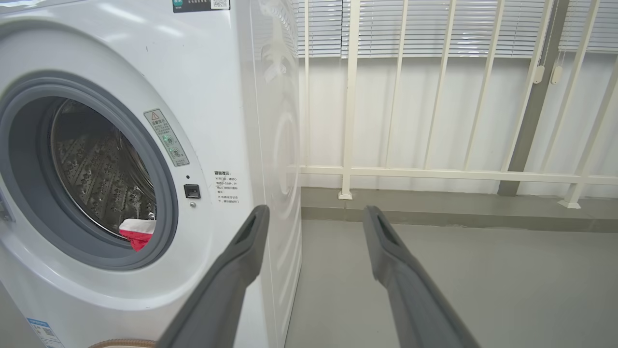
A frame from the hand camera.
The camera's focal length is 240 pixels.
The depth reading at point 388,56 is 1131 mm.
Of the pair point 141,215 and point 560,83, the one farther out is point 560,83.
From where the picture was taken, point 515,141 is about 1159 mm away.
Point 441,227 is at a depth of 1163 mm.
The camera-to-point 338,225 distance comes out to 1197 mm.
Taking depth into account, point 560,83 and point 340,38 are 1100 mm apart.
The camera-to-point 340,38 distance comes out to 1146 mm.
